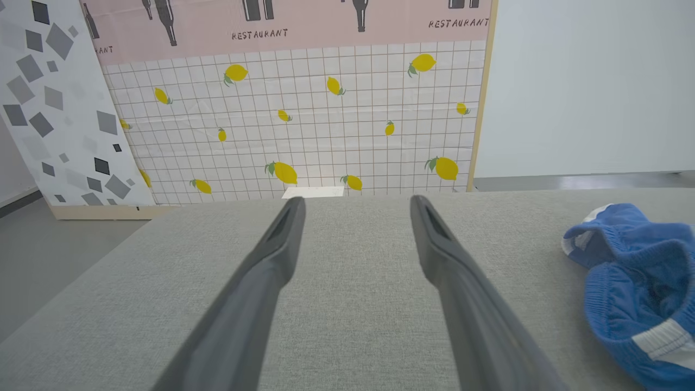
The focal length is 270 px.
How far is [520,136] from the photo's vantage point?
1.060 metres

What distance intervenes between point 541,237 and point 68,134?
149.2 cm

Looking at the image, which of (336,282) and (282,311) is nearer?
(282,311)

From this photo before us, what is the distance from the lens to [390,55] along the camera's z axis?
0.810m

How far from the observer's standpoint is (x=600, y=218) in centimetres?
29.2

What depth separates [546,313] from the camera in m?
0.230

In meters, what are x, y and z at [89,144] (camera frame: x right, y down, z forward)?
(-0.985, -0.157, 1.001)

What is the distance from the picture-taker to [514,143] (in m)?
1.073

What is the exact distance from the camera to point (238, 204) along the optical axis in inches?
19.13

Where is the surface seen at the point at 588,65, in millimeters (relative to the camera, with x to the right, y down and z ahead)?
(899, -440, 931)

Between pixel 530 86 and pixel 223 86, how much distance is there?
1.102 m

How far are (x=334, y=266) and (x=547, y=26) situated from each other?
112.9 cm

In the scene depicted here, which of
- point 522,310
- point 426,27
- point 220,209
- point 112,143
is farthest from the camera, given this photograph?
point 112,143

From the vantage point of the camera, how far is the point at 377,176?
98.7cm

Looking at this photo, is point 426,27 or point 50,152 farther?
point 50,152

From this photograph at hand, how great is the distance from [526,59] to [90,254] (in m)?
1.760

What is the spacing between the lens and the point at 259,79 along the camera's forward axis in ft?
2.821

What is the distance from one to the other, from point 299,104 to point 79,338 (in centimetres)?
77.6

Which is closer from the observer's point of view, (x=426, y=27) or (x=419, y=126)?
(x=426, y=27)

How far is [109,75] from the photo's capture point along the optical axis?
88.0 cm

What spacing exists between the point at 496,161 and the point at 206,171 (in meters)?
1.177

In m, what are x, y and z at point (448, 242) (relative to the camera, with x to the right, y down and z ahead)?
(0.037, 0.020, 0.093)

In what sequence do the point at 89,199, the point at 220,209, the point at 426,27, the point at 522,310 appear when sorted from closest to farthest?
the point at 522,310 < the point at 220,209 < the point at 426,27 < the point at 89,199
